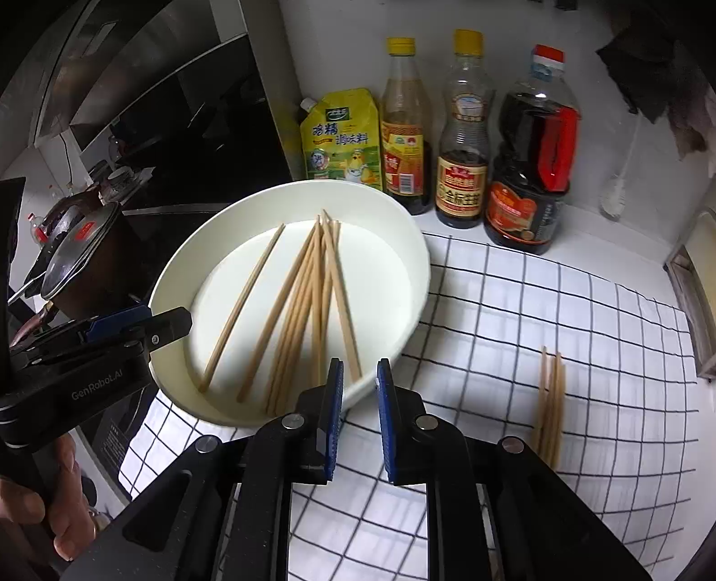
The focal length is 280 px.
Tell me whether the spot at pixel [143, 248] is closer to the camera than the spot at pixel [443, 366]. (Y/N)
Answer: N.
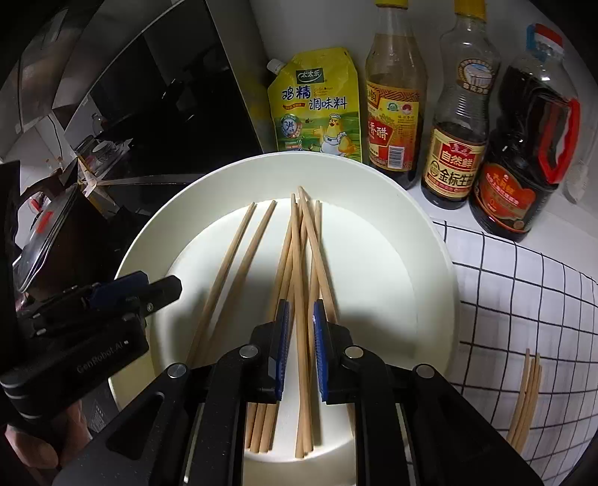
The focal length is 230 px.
Tell me whether the spot at pixel [307, 231] is closer to the camera than the spot at pixel [325, 343]. (Y/N)
Answer: N.
